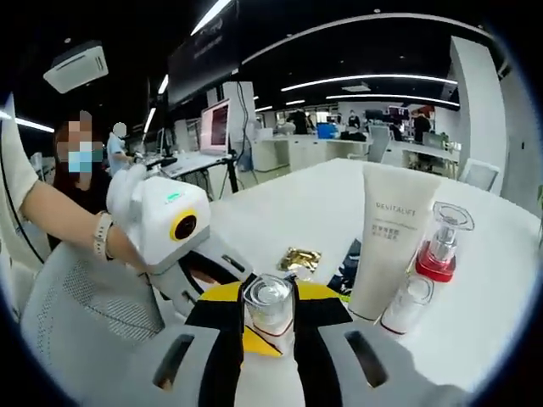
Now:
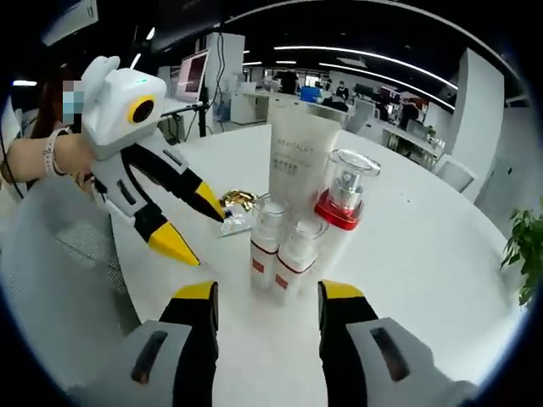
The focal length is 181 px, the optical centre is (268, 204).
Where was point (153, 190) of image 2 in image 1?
hidden
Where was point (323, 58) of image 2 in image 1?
[329, 90]
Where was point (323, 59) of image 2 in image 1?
[329, 92]
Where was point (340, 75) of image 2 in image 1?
[348, 105]
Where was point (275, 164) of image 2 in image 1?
[373, 230]
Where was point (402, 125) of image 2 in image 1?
[417, 140]
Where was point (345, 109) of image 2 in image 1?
[364, 139]
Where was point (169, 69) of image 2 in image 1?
[185, 122]
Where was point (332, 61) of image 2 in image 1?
[337, 92]
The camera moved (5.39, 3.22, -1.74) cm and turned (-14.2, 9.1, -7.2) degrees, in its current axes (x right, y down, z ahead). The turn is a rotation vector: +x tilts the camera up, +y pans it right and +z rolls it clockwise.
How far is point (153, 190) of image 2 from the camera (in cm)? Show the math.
Same point in image 1: hidden, so can't triangulate
Estimated depth ~ 34.5 cm
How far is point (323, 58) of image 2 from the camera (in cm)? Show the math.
Same point in image 1: (329, 90)
Lens distortion: too large to triangulate
Estimated depth ~ 386.6 cm
